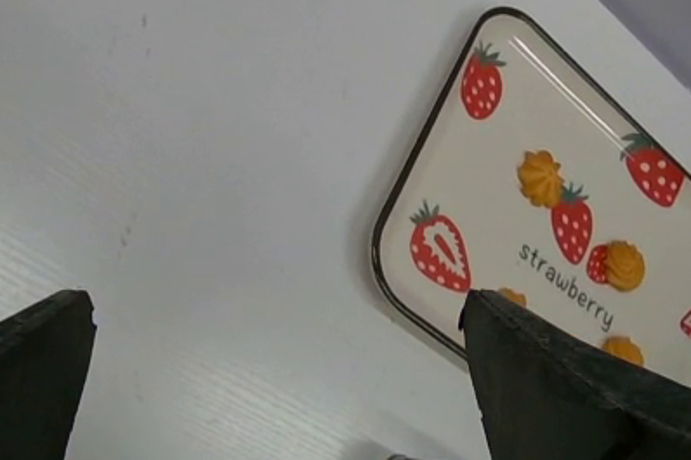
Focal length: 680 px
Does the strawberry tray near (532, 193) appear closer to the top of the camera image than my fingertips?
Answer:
yes
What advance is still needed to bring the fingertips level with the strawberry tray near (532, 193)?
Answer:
approximately 26.5 centimetres
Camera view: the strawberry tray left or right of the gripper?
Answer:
right
